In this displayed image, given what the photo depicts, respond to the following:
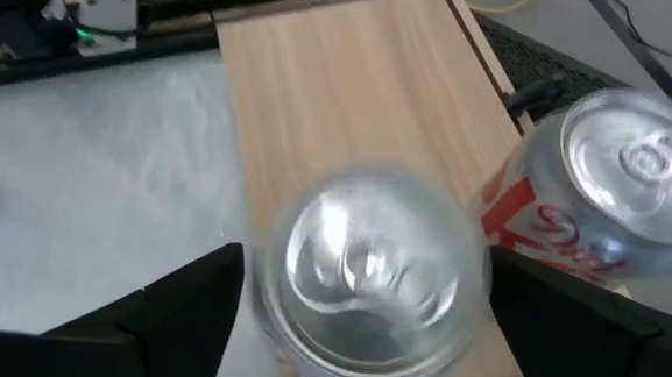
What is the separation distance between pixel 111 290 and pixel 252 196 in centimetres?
12.6

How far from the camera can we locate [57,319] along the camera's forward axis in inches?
10.00

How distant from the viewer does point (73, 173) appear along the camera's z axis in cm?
30.5

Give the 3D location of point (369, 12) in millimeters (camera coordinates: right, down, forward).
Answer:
(29, -150, 324)

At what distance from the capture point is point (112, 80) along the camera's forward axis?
0.348 metres

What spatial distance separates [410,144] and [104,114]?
268 mm

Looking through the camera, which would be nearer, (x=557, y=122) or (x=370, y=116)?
(x=557, y=122)

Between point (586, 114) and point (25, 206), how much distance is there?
14.64 inches

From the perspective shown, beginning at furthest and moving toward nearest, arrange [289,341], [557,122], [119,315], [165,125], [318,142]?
[165,125], [318,142], [557,122], [289,341], [119,315]

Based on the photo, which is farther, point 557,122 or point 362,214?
point 557,122

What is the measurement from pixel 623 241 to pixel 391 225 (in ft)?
0.249

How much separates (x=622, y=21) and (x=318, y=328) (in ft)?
6.814

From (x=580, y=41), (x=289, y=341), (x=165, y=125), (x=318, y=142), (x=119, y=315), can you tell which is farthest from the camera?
(x=580, y=41)

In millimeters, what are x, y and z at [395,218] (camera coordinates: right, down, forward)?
(17, 8, 106)

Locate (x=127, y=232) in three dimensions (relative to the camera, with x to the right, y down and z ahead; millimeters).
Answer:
(-159, 33, 283)

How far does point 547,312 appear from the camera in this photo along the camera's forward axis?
0.079 metres

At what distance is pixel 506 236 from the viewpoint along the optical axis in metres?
0.159

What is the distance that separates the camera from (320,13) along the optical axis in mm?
323

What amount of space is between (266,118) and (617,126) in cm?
20.8

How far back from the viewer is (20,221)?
0.286 m

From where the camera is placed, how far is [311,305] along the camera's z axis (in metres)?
0.093

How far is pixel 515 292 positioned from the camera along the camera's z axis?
90mm

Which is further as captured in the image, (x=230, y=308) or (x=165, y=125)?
(x=165, y=125)
